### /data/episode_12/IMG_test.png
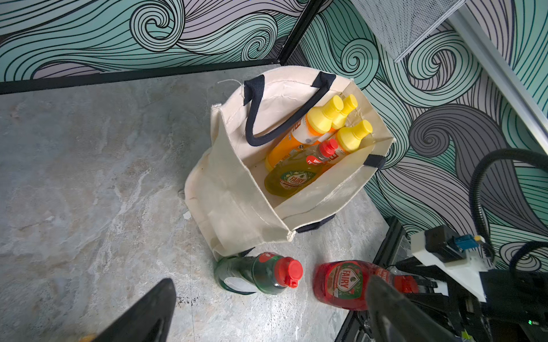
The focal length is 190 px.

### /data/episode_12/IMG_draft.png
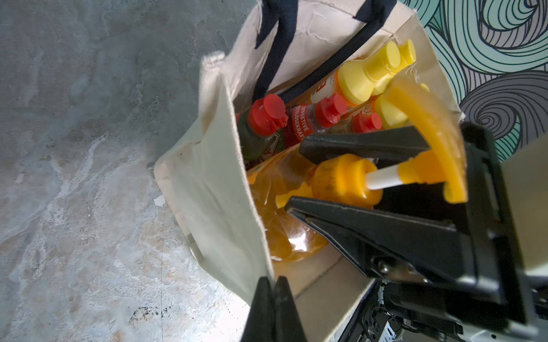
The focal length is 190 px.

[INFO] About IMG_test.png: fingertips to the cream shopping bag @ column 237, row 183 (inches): 5
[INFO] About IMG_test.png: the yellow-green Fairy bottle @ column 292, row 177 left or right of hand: right
